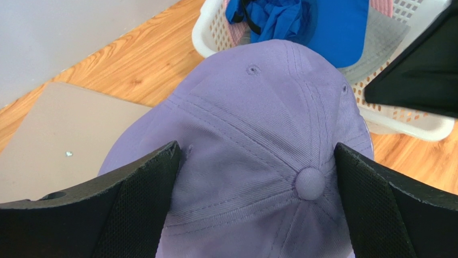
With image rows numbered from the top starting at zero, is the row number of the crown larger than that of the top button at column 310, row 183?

no

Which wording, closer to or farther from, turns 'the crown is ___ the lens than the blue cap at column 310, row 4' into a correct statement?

closer to

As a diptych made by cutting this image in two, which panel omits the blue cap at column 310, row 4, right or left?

left

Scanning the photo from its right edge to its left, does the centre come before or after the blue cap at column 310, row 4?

after

